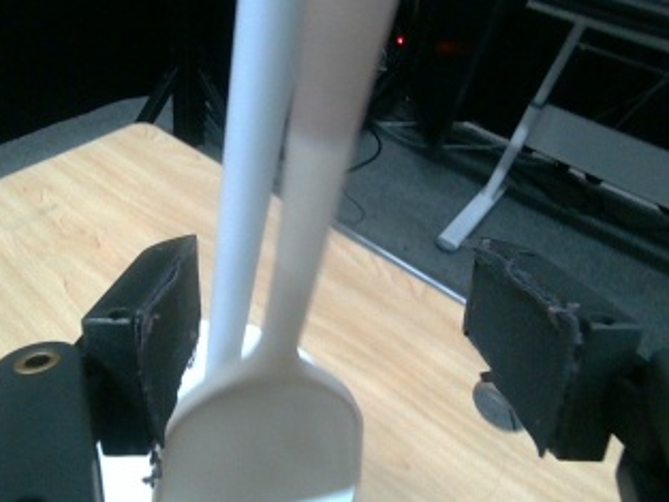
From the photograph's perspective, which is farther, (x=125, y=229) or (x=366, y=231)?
(x=366, y=231)

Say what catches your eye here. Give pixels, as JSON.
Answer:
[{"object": "pole", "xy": [249, 186]}, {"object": "spatula", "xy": [306, 208]}]

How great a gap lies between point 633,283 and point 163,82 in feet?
5.460

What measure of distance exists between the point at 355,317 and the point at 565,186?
1.775 metres

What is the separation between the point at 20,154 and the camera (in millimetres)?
1397

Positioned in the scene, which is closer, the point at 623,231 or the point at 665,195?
the point at 665,195

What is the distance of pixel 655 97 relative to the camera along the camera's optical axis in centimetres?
158.0

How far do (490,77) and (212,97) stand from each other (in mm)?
1146

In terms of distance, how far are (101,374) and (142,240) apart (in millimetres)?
431

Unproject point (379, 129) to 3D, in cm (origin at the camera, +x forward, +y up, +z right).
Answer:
(205.8, 53.2, 19.0)

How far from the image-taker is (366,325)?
0.451m

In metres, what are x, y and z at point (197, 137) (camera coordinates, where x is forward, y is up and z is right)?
(1.612, 0.403, -0.489)

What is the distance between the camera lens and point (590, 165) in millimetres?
1542

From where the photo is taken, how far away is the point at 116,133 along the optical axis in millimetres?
590

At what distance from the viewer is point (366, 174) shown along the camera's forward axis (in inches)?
70.67

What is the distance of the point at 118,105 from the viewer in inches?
66.79

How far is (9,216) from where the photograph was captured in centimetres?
44.8

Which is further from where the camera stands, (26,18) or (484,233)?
(484,233)
